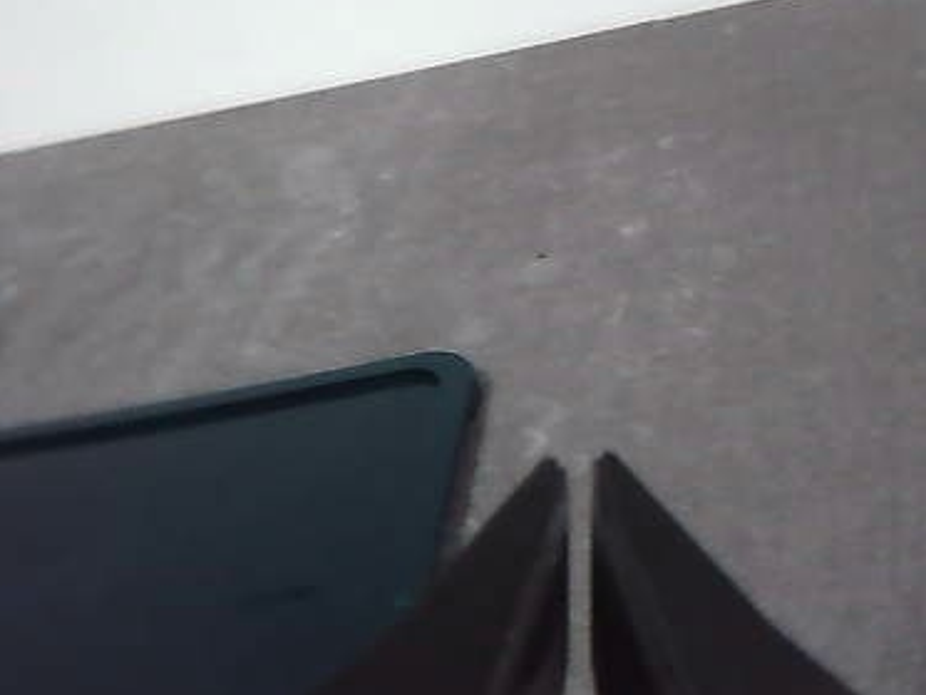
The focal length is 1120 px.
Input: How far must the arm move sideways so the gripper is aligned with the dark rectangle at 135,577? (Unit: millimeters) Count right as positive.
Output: -137
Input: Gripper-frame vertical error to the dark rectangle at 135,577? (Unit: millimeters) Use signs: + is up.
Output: -157
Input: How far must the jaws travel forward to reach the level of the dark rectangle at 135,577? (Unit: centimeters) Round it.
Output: 18
